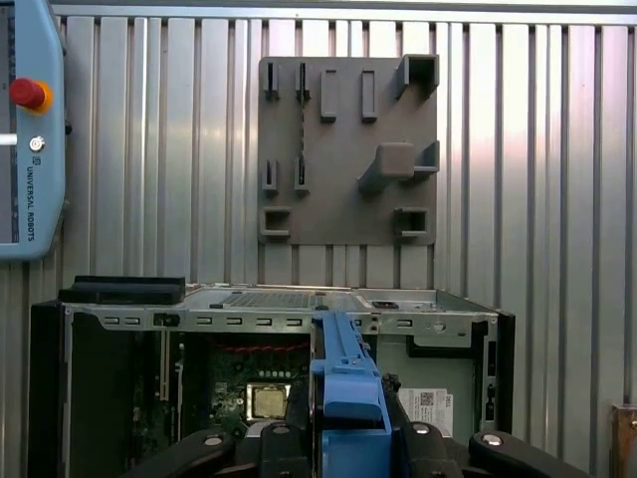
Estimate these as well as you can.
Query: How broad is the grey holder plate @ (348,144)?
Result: 19.9 cm
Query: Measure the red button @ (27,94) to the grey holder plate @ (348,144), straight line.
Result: 34.0 cm
